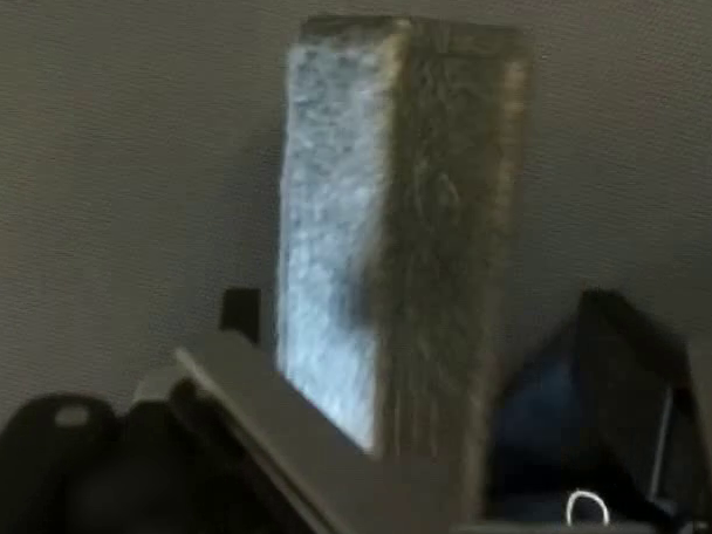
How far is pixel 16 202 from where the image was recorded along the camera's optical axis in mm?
251

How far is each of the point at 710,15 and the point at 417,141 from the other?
0.464 feet

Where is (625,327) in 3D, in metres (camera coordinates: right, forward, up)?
(0.048, 0.160, -0.010)

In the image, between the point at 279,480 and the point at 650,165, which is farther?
the point at 650,165

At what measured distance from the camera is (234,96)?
247mm

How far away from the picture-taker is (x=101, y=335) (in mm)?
262

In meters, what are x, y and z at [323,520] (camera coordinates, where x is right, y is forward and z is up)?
(-0.003, 0.087, -0.025)

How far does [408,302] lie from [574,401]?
10.9 cm

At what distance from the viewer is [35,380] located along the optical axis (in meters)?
0.26

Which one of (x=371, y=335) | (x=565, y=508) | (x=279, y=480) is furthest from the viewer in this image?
(x=565, y=508)

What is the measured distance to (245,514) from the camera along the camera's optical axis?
9.9 cm

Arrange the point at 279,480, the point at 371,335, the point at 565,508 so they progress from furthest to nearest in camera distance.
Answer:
the point at 565,508, the point at 371,335, the point at 279,480

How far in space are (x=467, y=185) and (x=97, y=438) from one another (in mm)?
86

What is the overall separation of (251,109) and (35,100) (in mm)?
64

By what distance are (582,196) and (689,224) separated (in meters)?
0.03

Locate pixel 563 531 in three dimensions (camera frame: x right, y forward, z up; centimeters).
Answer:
(2.3, 10.0, -2.9)

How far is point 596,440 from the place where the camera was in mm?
255

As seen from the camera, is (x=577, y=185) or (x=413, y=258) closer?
(x=413, y=258)

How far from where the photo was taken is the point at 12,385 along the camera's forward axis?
264 mm

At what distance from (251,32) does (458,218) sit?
4.35 inches

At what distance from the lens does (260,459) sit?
3.89 inches

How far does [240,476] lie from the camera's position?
9.9 cm

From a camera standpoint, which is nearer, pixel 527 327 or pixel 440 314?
pixel 440 314
